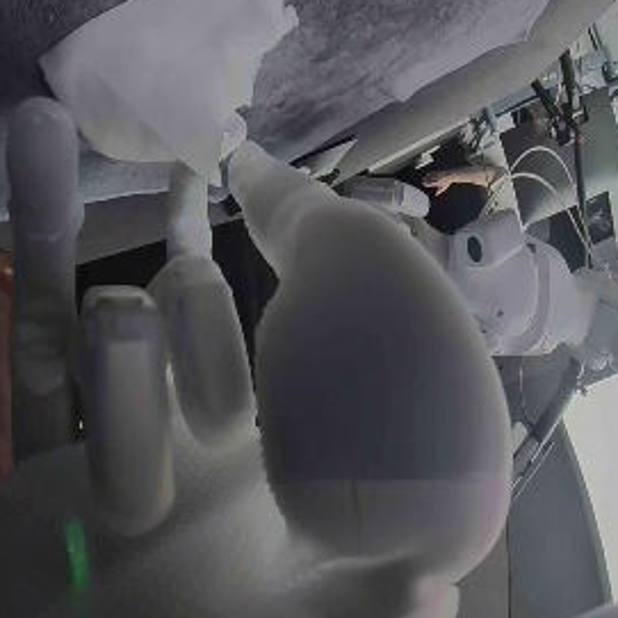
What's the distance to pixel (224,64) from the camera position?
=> ~8.8 cm
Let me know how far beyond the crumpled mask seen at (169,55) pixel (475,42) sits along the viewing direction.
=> ~11.2 cm
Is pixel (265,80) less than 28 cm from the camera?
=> yes
